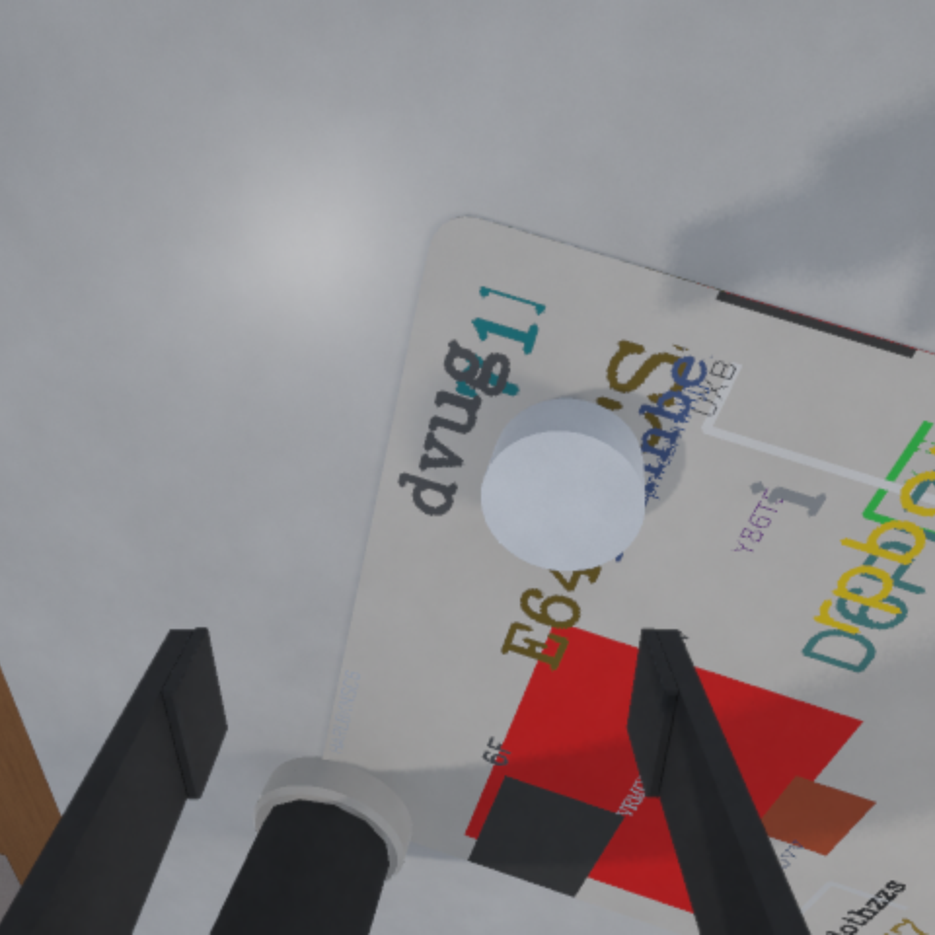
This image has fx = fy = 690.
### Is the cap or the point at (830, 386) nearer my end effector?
cap

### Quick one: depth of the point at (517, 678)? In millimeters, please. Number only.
324

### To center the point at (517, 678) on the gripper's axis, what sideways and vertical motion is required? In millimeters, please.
right 32 and down 148

